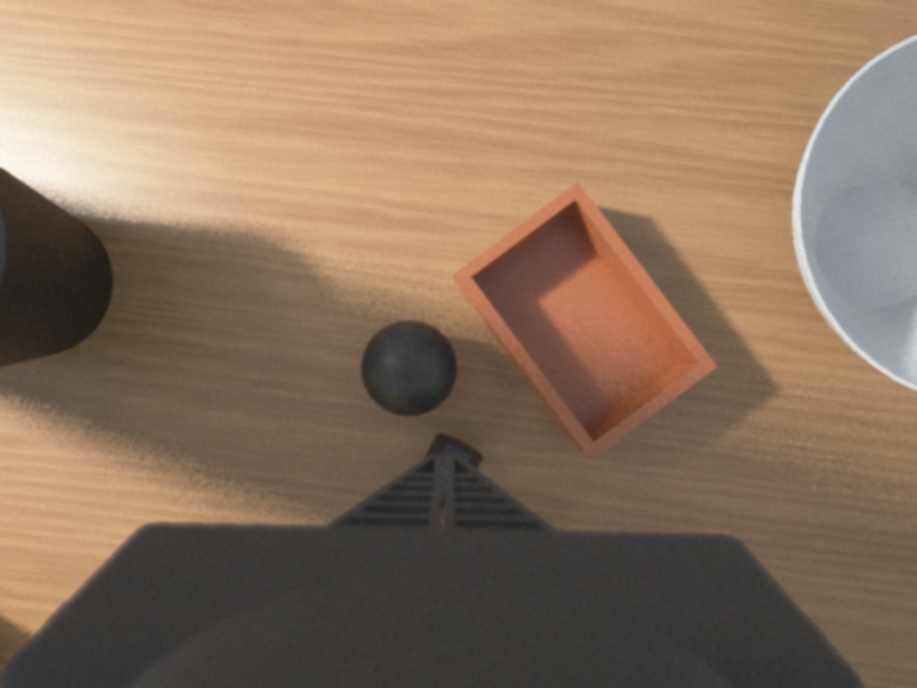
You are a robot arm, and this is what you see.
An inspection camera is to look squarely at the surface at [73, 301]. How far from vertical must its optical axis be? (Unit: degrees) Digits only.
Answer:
81
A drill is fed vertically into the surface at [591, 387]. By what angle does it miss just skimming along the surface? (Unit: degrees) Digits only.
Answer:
90
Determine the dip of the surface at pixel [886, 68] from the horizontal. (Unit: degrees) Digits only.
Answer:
68
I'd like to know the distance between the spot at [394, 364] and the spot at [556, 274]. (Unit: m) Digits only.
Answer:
0.08
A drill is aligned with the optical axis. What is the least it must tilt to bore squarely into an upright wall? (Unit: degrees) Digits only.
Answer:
88
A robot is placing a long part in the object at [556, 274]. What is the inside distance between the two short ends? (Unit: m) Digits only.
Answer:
0.08
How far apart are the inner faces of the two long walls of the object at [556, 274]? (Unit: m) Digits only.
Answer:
0.05
